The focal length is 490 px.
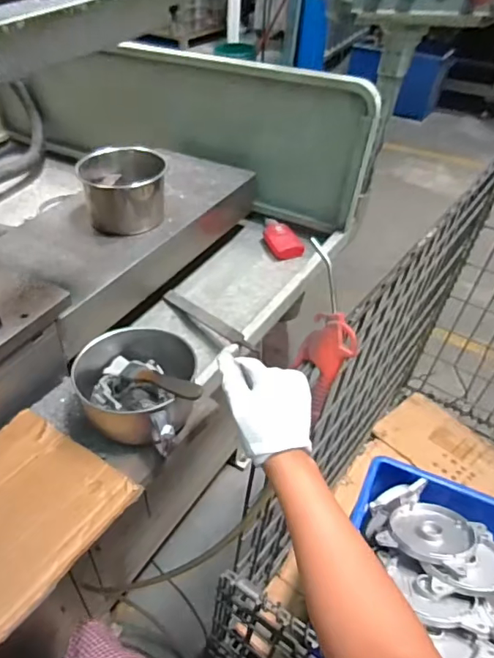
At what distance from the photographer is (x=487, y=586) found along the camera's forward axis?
0.82 meters

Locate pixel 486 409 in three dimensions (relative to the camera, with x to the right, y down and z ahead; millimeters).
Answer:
(691, 256, 1551)

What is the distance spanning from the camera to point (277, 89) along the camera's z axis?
1006 mm

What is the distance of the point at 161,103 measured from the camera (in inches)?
46.27

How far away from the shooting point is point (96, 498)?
19.70 inches

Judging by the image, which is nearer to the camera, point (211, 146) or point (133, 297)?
point (133, 297)

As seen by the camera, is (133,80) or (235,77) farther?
(133,80)

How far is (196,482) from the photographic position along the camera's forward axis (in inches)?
47.01

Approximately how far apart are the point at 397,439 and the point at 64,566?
1.20 m

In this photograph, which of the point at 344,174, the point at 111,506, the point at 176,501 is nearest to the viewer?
the point at 111,506

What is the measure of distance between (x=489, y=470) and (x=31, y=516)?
1.30 meters

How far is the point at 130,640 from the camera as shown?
105.9cm

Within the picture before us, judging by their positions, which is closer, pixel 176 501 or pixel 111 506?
pixel 111 506

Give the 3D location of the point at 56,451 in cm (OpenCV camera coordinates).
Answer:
(-23.1, 14.9, 54.8)

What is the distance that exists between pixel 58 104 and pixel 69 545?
47.31 inches

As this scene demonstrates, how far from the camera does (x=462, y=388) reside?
156.4 centimetres

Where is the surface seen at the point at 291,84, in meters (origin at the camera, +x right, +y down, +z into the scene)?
(0.068, -0.432, 0.984)

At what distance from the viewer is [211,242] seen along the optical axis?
3.309 ft

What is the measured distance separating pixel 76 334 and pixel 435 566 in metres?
0.71

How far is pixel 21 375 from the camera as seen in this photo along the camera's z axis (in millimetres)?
610

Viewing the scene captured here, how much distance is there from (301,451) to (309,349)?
5.39 inches

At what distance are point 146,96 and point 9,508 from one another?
1.01 metres

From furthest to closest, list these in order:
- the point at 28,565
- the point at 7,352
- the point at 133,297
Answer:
the point at 133,297 → the point at 7,352 → the point at 28,565
